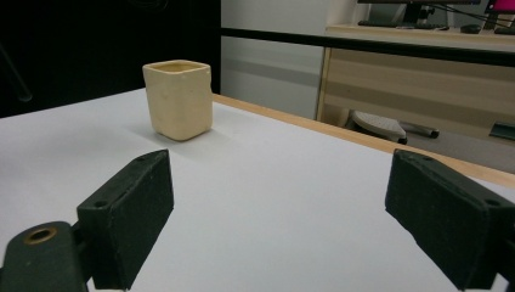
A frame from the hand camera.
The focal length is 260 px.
the cup - width: 0.099 m.
estimated depth of the cup: 0.379 m.
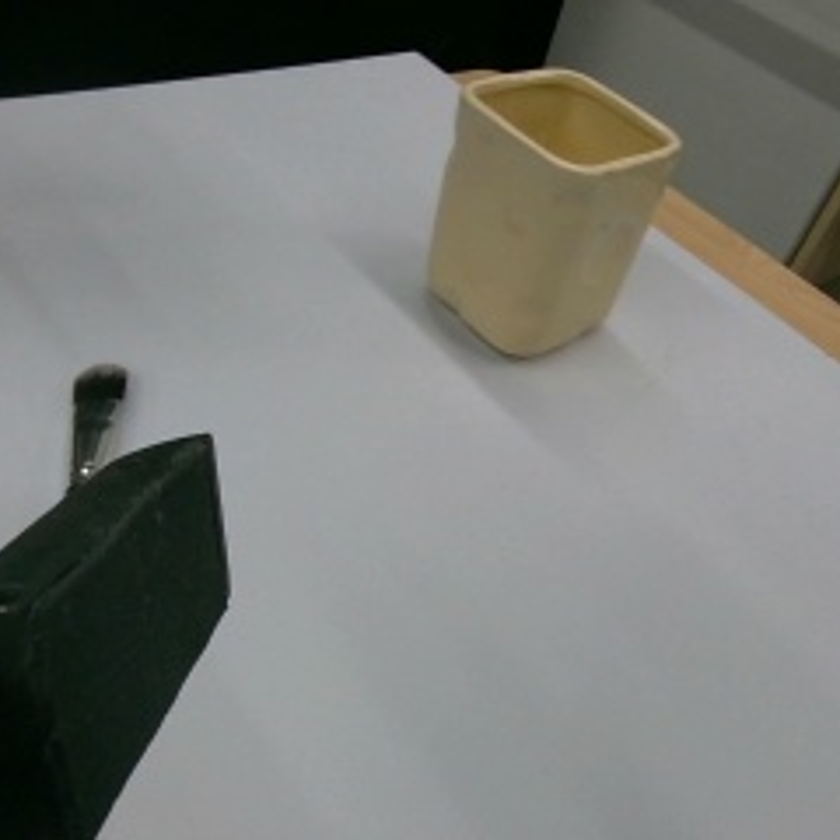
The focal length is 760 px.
estimated depth of the brush: 0.298 m.
